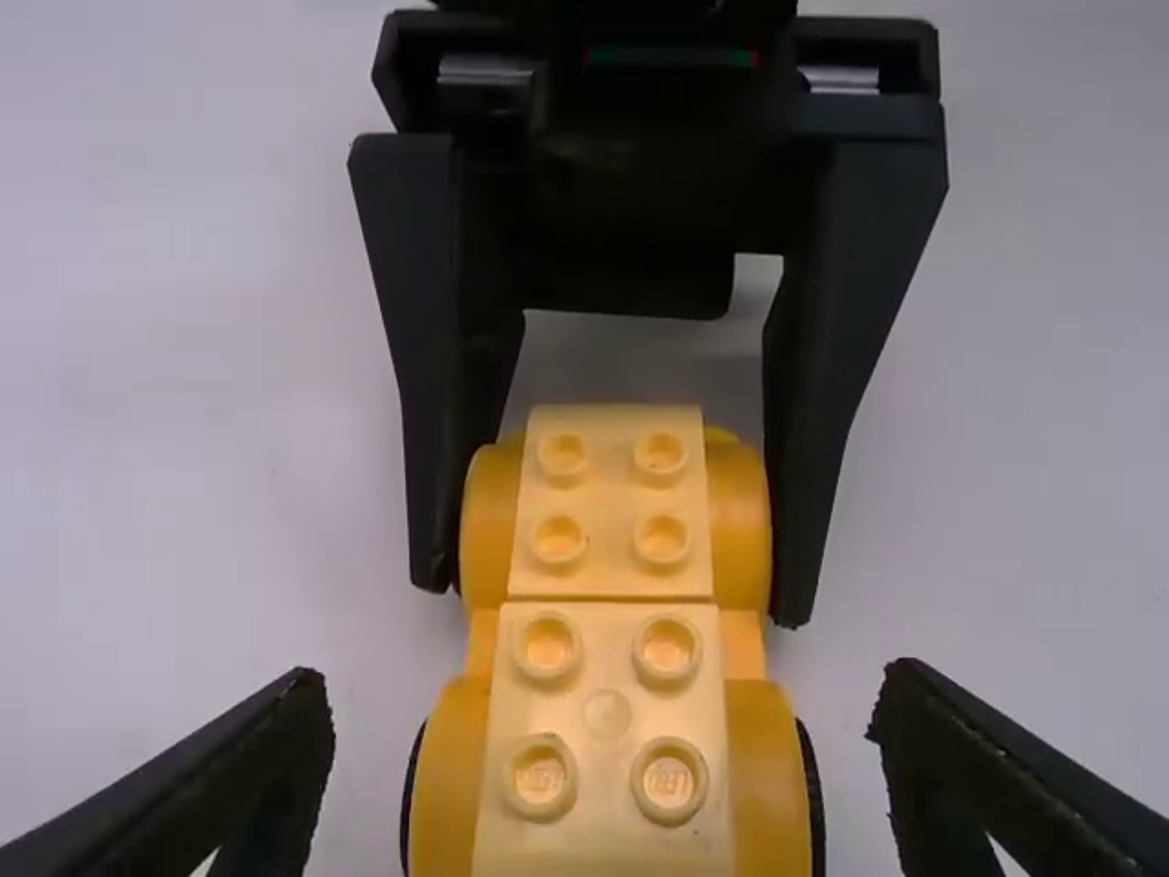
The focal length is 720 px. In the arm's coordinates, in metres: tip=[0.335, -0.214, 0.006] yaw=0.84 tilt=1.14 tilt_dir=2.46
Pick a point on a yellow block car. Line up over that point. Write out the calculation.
Yellow block car: pixel (603, 711)
Going straight down, the gripper lands at: (605, 708)
Error right in the picture ≈ 0.000 m
Error up in the picture ≈ 0.000 m
Picture right, in the arm's axes = (cos(yaw), sin(yaw)) = (cos(0.84), sin(0.84)) = (0.667, 0.745)
Picture up, in the arm's axes = (-sin(yaw), cos(yaw)) = (-0.745, 0.667)
Move = error right × picture right + error up × picture up = 0.000 × (0.667, 0.745) + 0.000 × (-0.745, 0.667) = (0.000, 0.000) m
Goal = tip + move = (0.335, -0.214) + (0.000, 0.000) = (0.335, -0.214) m
Distance to move = √(0.000² + 0.000²) = 0.000 m
Already lined up (within 0.02 m)? 0.000 < 0.02, so yes
